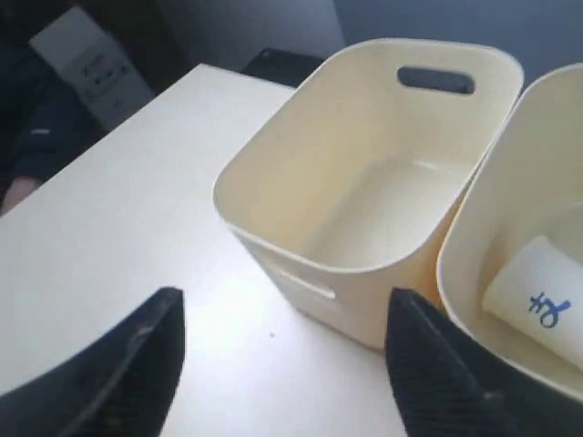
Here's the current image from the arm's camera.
How far from the camera would you say pixel 168,58 is?
=> 174.9 centimeters or so.
Find the distance between pixel 196,98 and the camera.
=> About 75.0 centimeters from the camera.
What's the distance from my viewpoint to the paper cup?
=> It's about 30.0 centimeters away.
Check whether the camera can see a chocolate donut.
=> No
